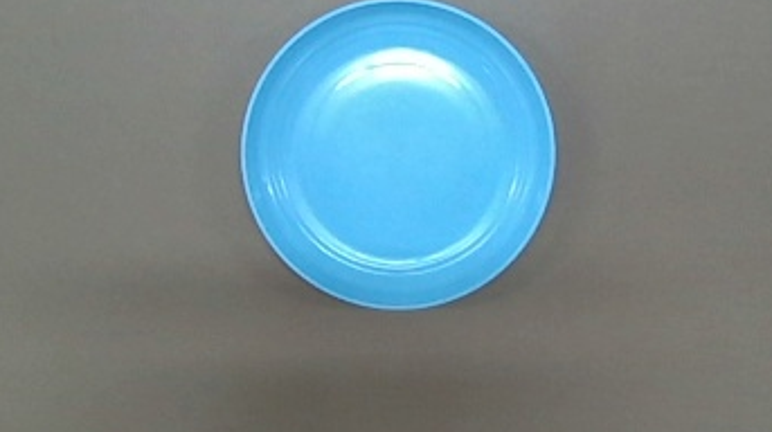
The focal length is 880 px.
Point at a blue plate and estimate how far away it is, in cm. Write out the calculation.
Position in the image: (399, 156)
Opposite edges: (241, 154), (554, 154)
Apparent span = 554 - 241 = 313 px
Actual span: about 19.8 cm
Distance from the camera = focal length * actual span / apparent span = 880 * 19.8 / 313 = 55.7 cm
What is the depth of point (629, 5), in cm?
56.9
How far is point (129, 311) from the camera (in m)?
0.579
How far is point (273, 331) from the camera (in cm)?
58.4
